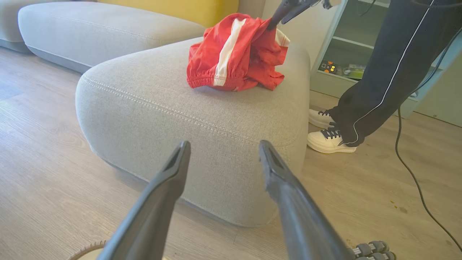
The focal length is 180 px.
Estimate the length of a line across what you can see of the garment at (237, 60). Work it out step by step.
True size ≈ 15.2 cm
Edges: (235, 90), (241, 13)
Size in pixels = √((241 - 235)² + (90 - 13)²) = 77 px
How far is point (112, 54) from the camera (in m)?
0.83
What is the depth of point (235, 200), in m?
0.35
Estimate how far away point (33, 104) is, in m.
0.78
